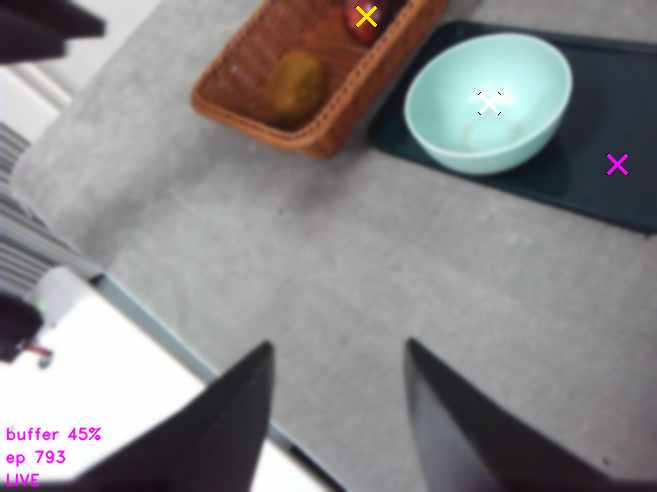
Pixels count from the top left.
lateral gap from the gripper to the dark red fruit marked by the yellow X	right by 1.1 inches
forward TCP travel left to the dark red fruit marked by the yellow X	15.3 inches
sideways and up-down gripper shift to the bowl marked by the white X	right by 5.2 inches / up by 1.6 inches
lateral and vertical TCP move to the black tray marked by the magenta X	right by 8.1 inches / up by 0.2 inches
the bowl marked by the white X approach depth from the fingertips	12.4 inches
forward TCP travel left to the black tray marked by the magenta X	9.2 inches
